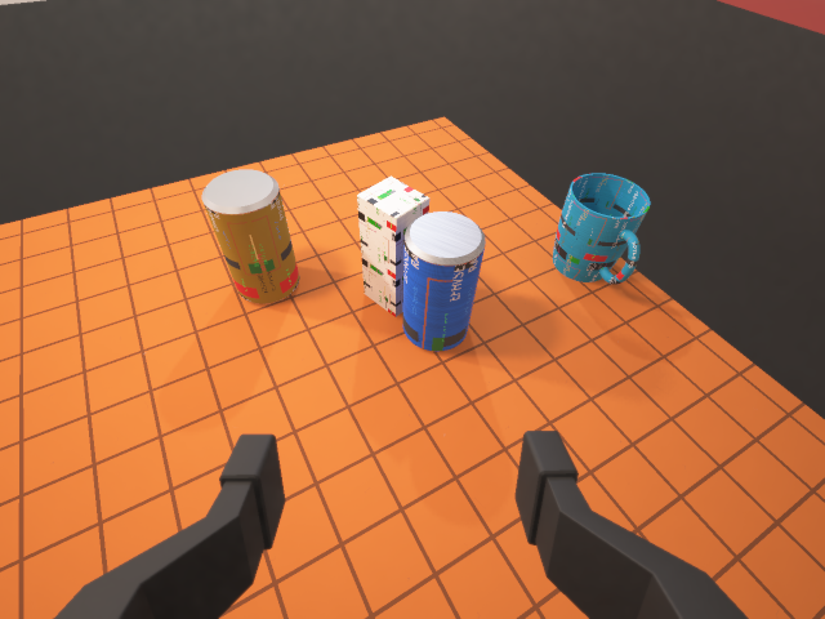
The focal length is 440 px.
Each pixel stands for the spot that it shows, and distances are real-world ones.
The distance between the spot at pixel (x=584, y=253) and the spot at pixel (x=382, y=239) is 22.0 centimeters.
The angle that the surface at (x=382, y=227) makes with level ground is 90 deg.
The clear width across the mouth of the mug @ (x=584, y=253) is 7.4 centimeters.
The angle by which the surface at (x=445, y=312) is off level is 90 deg.
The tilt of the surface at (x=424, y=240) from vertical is 90 deg.
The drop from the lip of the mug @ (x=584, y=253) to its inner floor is 8.8 centimeters.
